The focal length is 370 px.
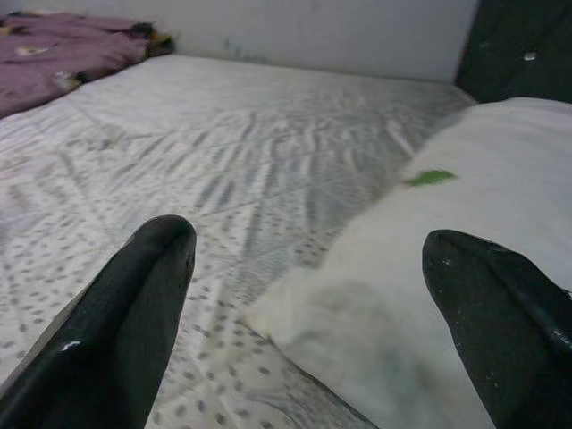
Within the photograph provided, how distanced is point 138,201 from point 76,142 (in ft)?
0.797

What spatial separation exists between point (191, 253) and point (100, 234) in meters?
0.368

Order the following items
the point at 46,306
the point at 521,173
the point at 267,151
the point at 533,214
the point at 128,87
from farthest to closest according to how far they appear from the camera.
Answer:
1. the point at 128,87
2. the point at 267,151
3. the point at 46,306
4. the point at 521,173
5. the point at 533,214

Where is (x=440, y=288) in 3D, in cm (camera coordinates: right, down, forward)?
(4.0, 2.0, 9.6)

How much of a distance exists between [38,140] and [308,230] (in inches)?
19.62

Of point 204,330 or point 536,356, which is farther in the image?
point 204,330

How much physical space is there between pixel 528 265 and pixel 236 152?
61.1 cm

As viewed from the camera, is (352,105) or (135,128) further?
(352,105)

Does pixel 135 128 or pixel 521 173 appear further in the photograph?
pixel 135 128

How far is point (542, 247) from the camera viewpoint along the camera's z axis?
22.5 centimetres

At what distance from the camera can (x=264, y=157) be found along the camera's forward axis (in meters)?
0.649

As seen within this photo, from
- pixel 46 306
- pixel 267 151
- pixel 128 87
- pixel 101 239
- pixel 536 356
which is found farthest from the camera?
pixel 128 87

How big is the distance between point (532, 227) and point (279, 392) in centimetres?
21.0

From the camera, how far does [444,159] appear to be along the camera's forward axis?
1.140ft

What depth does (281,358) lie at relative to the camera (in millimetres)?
299

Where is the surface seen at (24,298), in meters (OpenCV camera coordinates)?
(-0.238, 0.077, 0.330)

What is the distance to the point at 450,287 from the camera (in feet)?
0.298

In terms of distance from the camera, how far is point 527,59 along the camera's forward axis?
2.932ft

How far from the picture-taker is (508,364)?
2.70 inches

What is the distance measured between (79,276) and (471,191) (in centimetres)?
36.3

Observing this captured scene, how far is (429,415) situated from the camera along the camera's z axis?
23.0 centimetres

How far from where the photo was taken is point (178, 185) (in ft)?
1.751

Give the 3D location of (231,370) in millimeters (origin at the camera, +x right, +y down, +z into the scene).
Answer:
(-44, 123, 287)
